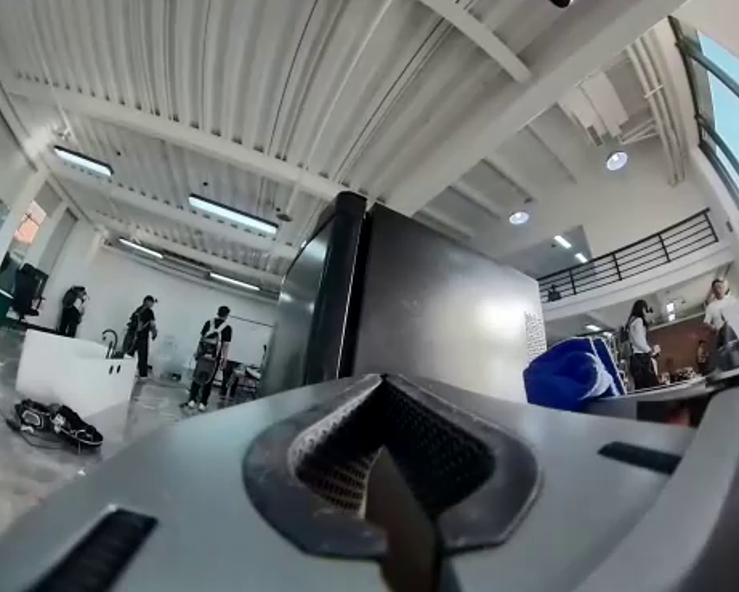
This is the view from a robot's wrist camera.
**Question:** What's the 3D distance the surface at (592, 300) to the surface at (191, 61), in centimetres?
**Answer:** 804 centimetres

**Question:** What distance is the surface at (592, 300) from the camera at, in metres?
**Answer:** 4.68 metres

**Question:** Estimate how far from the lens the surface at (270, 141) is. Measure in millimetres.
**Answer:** 1990 millimetres

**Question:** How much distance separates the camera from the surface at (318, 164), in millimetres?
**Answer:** 2241 millimetres

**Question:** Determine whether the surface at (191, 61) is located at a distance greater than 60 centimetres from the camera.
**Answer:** yes

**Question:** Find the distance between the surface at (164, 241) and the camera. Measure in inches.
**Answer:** 162 inches

